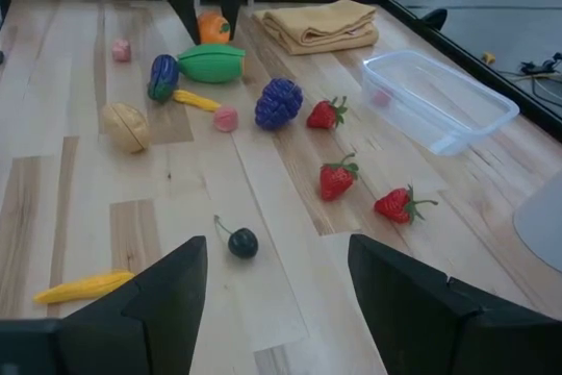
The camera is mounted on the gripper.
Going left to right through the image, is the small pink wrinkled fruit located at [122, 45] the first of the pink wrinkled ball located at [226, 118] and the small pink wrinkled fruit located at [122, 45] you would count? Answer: Yes.
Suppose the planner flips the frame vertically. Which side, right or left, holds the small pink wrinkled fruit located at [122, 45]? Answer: Left.
